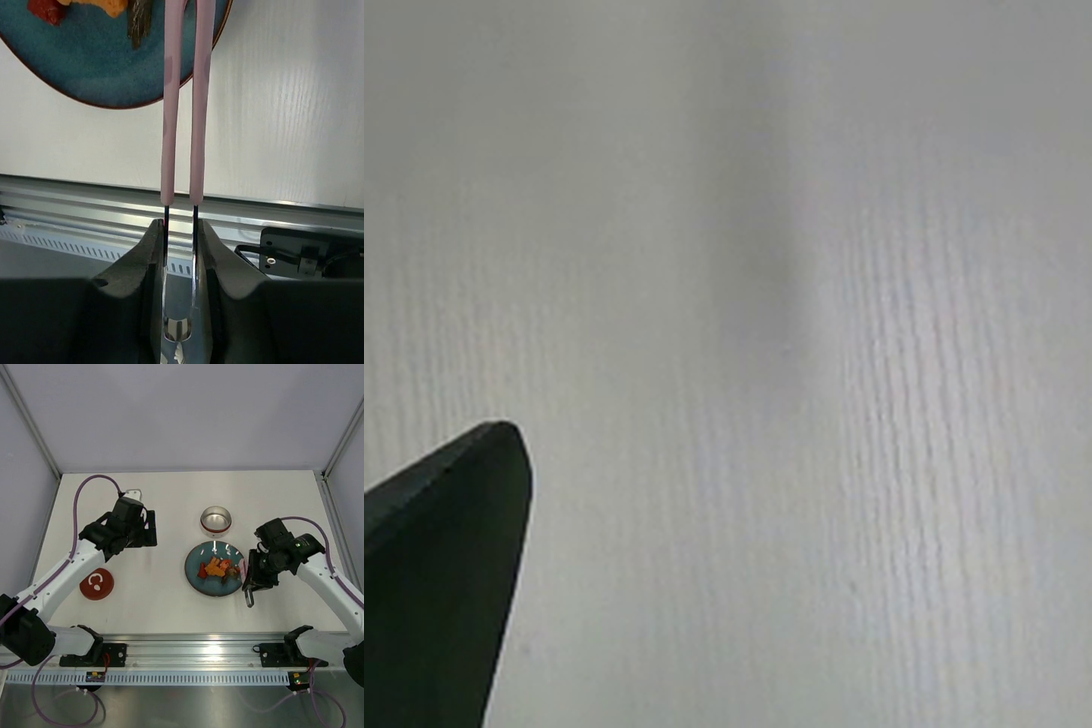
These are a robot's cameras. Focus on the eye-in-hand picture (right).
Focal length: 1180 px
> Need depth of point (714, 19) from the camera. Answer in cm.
30.6 cm
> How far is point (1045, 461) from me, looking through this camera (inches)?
12.8 in
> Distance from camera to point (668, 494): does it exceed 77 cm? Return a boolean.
False
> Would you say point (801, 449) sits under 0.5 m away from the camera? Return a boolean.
True
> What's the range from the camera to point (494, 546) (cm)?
13.9 cm
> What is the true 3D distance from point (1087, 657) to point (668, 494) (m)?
0.129 m
